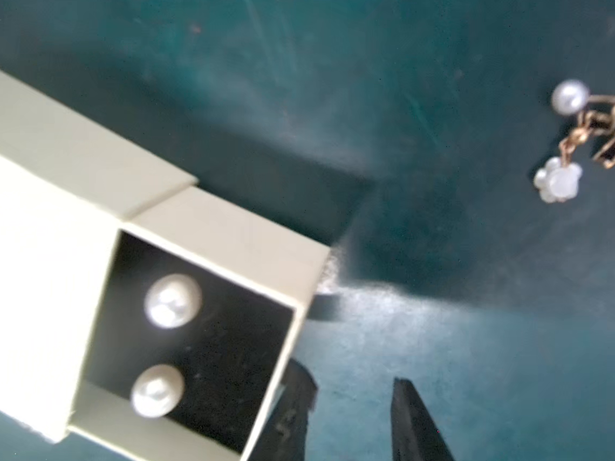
Query: So which is further, the spot at pixel 210,135 or the spot at pixel 85,241?
Result: That's the spot at pixel 210,135.
Query: So which is further, the spot at pixel 527,440 or the spot at pixel 489,208?
Result: That's the spot at pixel 527,440.
Query: Estimate depth: the spot at pixel 300,204. Use centimetres.
Result: Around 11.8 centimeters.
Query: Quick sanity check: the spot at pixel 237,128 more than 7.3 centimeters out from the camera?
Result: Yes.
Query: How far into the scene is the spot at pixel 127,58, counting from the camera (centimetres)?
Result: Around 11.3 centimeters.
